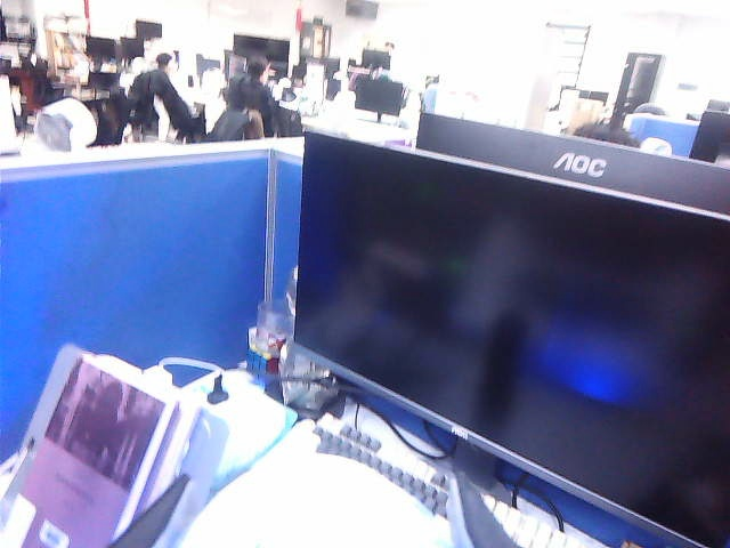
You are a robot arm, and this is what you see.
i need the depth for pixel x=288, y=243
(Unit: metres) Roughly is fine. 1.04
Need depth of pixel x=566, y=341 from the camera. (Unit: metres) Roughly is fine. 0.59
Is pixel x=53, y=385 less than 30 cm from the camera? No
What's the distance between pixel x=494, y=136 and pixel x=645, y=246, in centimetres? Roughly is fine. 43
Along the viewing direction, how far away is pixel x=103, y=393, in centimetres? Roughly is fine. 57
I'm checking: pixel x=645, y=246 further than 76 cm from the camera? No
